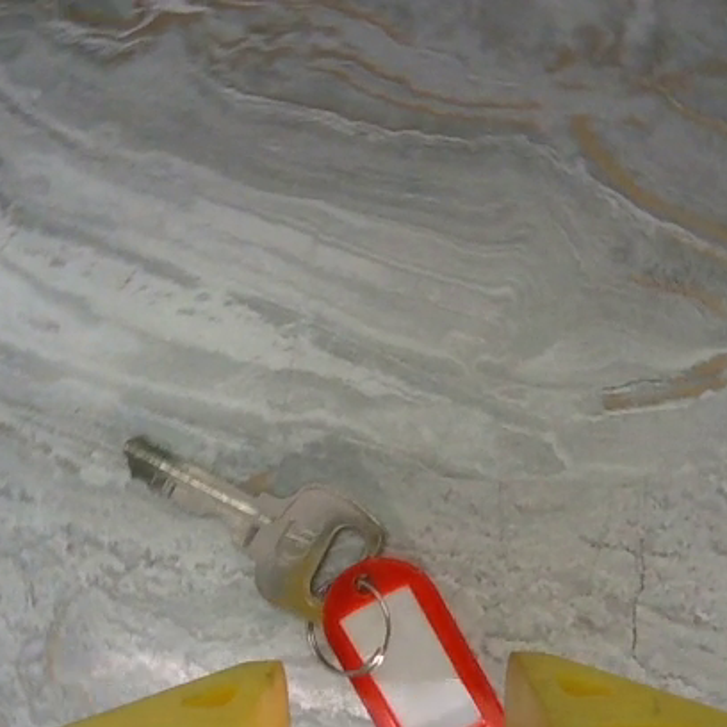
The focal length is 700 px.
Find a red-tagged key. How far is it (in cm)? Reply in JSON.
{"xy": [430, 699], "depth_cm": 12.9}
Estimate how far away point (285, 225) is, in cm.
12.9
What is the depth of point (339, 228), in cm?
12.8
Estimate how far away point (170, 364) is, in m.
0.133
